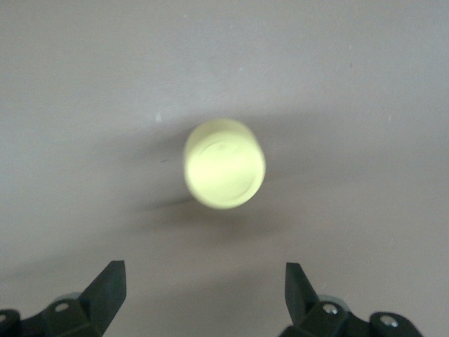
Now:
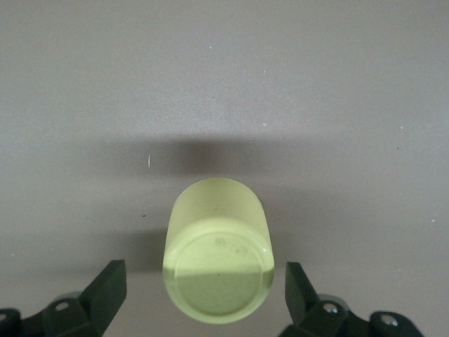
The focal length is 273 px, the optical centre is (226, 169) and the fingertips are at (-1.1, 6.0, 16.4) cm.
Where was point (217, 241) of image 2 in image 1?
[220, 147]
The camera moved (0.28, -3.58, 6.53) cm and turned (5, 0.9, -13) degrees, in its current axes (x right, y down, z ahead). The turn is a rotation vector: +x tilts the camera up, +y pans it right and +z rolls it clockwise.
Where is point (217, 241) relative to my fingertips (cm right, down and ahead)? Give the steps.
Same point in image 1: (220, 147)
Lens distortion: small
Without the rotation = (220, 147) rotated by (-5, -0.9, 13) degrees = (218, 169)
Shift in y = 169 - 241 = -72 px
Pixels from centre = 169 - 169 = 0 px
Depth = (focal length * move down - pixels from centre * move ahead) / shift = (273 * (-3.58) - 0 * 6.53) / (-72) = (-977.34 - 0) / (-72) = -977.34 / (-72) = 13.6 cm
Right of the camera = (x - centre x) * depth / focal length = (217 - 226) * 13.6 / 273 = -0.4 cm
Down from the camera = (y - centre y) * depth / focal length = (241 - 169) * 13.6 / 273 = 3.6 cm
Offset = (right, down, depth) - fingertips = (-0.4, 3.6, 13.6) - (-1.1, 6.0, 16.4) = (0.7, -2.4, -2.8) cm
Would closing now pinch that exact spot? no
